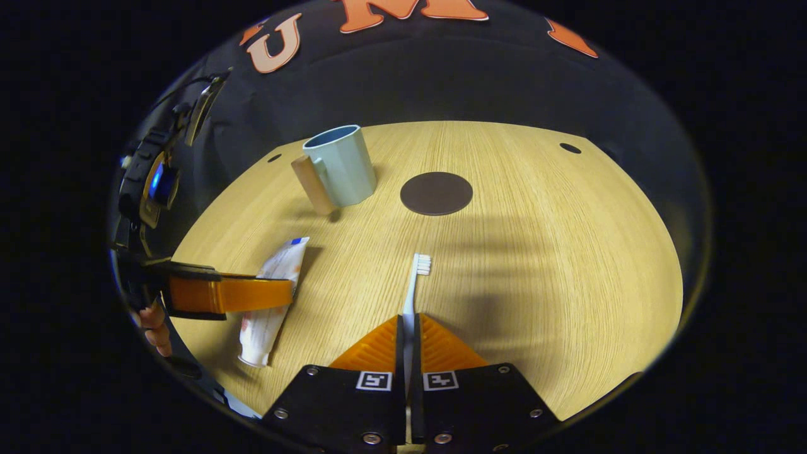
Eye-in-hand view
Nearer to camera: the dark round coaster, or the toothbrush? Tell me briefly.
Answer:
The toothbrush, it seems.
Grasp planning: width of the dark round coaster? Answer in cm. Tell me briefly.
Answer:
My estimate is 8.6 cm.
Looking at this photo, what's the depth of the cup? Answer in cm. Tell me briefly.
Answer:
Maybe 19.9 cm.
